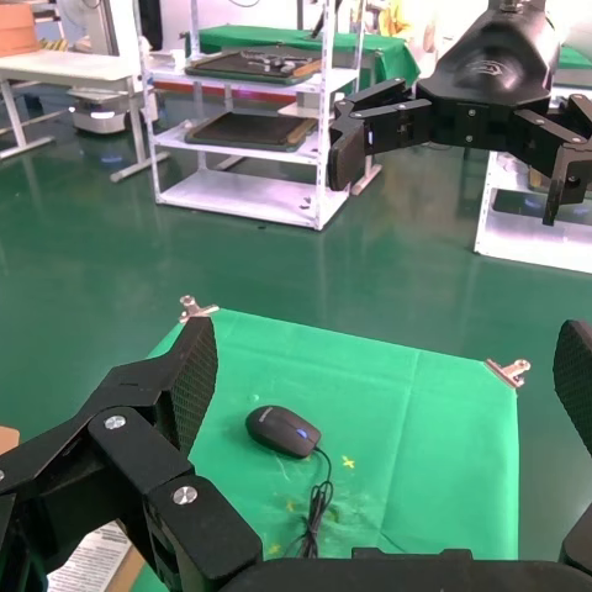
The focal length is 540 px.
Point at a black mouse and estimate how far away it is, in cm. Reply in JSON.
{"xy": [276, 426], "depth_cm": 71.8}
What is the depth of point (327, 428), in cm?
76.0
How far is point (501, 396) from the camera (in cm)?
83.5
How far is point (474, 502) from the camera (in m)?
0.671
